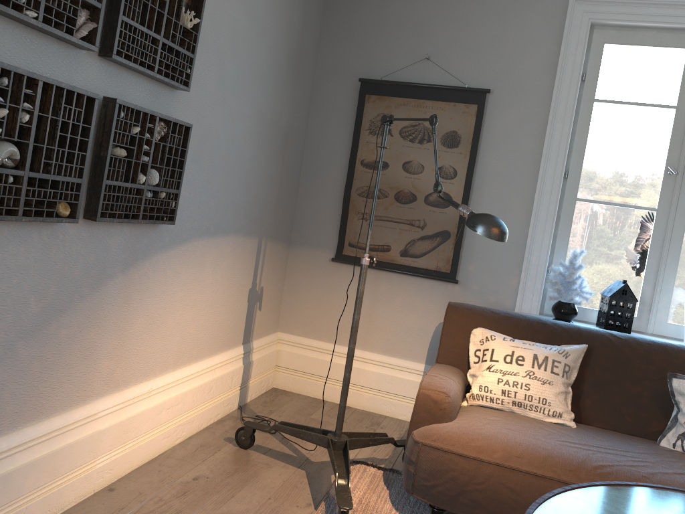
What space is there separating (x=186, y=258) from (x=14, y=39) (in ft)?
4.00

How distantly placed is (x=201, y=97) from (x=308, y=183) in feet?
4.27

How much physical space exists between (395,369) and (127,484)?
5.74 feet

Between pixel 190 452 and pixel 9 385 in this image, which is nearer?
pixel 9 385

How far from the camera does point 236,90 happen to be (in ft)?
9.31

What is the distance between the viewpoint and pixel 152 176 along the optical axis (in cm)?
222

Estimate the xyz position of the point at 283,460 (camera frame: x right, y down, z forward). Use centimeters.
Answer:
(-27, 97, 278)

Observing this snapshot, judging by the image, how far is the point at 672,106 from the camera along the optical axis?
3.20 metres

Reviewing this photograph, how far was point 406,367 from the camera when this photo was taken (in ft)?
11.8

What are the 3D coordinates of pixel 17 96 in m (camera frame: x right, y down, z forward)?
(-0.88, -0.42, 1.60)

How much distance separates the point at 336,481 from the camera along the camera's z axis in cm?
231

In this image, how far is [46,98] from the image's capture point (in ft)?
5.58

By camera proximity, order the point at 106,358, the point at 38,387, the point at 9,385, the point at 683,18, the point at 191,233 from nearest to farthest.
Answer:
the point at 9,385 → the point at 38,387 → the point at 106,358 → the point at 191,233 → the point at 683,18

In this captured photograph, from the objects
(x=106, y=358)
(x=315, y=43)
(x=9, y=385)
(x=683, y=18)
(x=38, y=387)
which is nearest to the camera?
(x=9, y=385)

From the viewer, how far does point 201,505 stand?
227 cm

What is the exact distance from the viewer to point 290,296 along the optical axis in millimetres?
3834

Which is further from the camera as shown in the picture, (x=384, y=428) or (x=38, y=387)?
(x=384, y=428)

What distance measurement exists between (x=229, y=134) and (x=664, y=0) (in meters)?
2.38

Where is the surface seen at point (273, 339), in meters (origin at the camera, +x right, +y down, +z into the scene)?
(-0.44, 0.55, 3.75)

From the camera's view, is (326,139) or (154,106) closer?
(154,106)

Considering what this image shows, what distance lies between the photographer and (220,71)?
8.77 ft

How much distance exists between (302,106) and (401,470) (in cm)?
216

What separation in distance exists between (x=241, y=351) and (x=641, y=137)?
8.23ft
